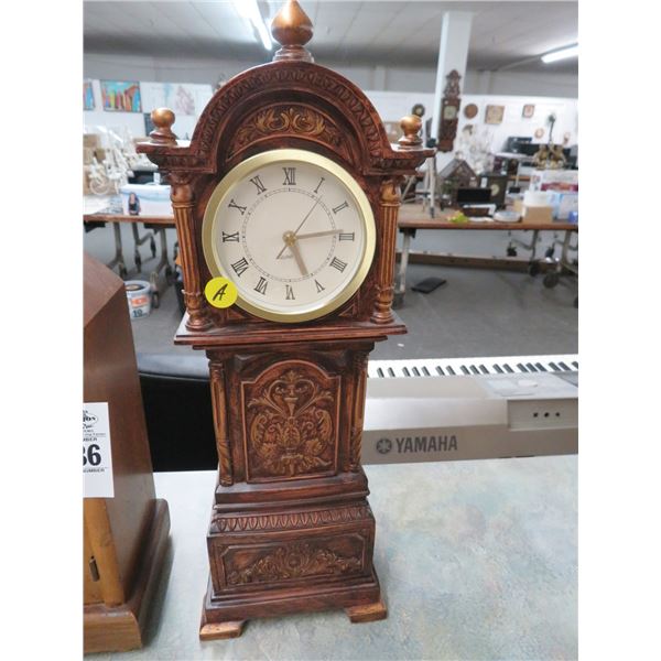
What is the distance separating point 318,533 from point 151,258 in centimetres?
482

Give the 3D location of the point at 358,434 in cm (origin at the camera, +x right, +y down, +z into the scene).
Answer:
(5, 18, 84)

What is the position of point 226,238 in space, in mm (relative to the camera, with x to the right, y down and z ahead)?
(-150, -132, 680)

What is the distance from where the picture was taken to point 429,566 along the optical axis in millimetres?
932

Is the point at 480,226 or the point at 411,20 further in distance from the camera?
the point at 411,20

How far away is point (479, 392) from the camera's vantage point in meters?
1.34

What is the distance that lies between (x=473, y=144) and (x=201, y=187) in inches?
197

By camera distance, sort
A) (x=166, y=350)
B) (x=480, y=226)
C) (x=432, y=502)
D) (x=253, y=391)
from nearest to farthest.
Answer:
(x=253, y=391) < (x=432, y=502) < (x=166, y=350) < (x=480, y=226)

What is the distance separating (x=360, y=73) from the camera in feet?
32.2

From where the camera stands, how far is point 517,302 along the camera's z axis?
4.10 meters

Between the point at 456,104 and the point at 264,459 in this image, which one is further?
the point at 456,104

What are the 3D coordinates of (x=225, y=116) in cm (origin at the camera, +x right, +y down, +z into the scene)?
(-14, -28, 62)

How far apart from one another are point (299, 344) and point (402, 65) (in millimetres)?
10336

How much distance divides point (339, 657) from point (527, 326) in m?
3.24

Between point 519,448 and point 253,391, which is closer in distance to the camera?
point 253,391

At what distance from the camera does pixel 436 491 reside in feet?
3.63

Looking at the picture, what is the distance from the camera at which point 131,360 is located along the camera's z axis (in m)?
0.85

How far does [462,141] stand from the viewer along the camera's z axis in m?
5.71

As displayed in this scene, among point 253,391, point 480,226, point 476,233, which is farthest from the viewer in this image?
point 476,233

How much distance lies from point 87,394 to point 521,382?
118 cm

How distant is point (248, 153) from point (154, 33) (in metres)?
7.97

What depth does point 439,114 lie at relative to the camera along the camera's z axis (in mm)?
5539

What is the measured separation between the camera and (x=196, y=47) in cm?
806
